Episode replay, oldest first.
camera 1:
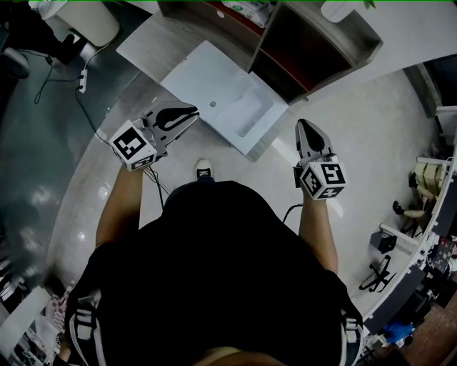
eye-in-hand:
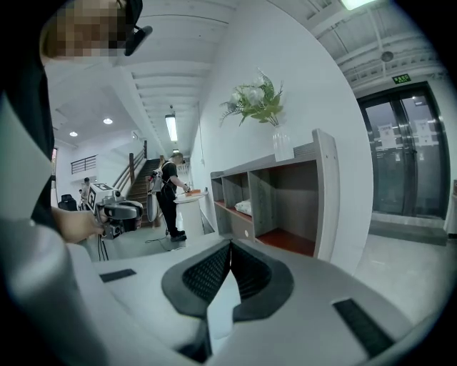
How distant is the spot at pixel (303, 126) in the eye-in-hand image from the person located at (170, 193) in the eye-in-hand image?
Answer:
About 172.9 cm.
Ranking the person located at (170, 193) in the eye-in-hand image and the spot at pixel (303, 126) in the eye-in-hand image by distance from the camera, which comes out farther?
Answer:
The person located at (170, 193) in the eye-in-hand image.
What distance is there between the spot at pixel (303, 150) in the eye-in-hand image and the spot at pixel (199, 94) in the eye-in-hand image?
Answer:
About 224.0 cm.
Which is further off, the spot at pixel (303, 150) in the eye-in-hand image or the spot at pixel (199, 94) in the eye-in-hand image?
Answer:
The spot at pixel (199, 94) in the eye-in-hand image.
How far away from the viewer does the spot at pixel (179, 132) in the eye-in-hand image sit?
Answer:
About 283.3 cm.
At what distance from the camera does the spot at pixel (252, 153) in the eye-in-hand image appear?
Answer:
About 57.1 cm.
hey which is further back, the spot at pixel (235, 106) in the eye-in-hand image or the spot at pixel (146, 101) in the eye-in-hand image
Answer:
The spot at pixel (146, 101) in the eye-in-hand image.
